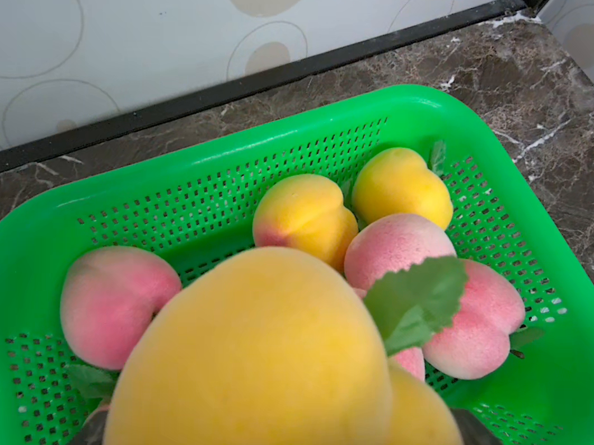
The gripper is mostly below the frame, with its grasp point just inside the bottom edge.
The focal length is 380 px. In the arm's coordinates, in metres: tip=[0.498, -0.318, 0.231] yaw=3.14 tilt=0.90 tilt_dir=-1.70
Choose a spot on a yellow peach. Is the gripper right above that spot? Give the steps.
Yellow peach: at (247, 373)
Where the gripper would land: (281, 426)
Error right in the image: about -0.011 m
Error up in the image: about 0.011 m
Image right, in the arm's axes = (cos(yaw), sin(yaw)) = (cos(3.14), sin(3.14)) = (-1.000, 0.002)
Image up, in the arm's axes = (-sin(yaw), cos(yaw)) = (-0.002, -1.000)
Move = error right * image right + error up * image up = -0.011 * (-1.000, 0.002) + 0.011 * (-0.002, -1.000) = (0.011, -0.011) m
Goal = tip + move = (0.498, -0.318) + (0.011, -0.011) = (0.509, -0.329) m
Distance to move = sqrt(0.011^2 + (-0.011)^2) = 0.016 m
Lined up (within 0.02 m)? 0.016 < 0.02, so yes
